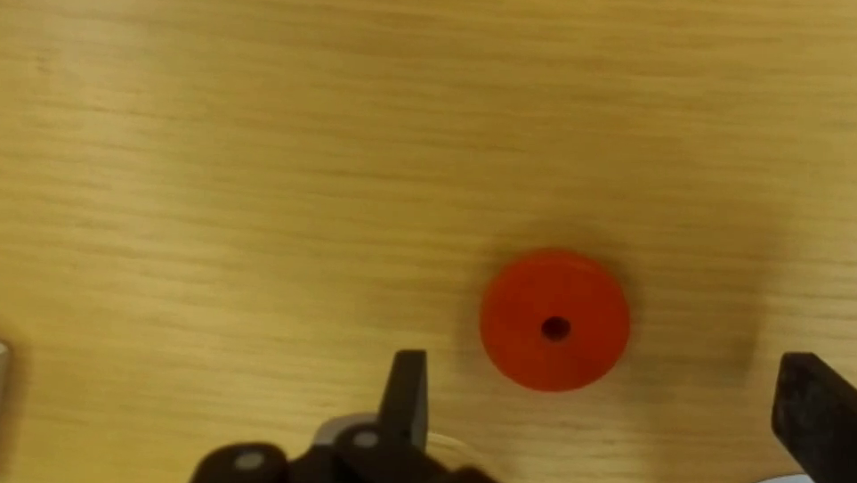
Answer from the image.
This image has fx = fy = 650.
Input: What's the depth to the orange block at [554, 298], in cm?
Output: 15.8 centimetres.
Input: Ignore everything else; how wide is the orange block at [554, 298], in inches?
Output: 1.5 inches.
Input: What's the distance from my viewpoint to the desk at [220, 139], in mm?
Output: 157 millimetres.
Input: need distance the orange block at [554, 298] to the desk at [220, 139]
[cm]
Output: 8.9 centimetres.
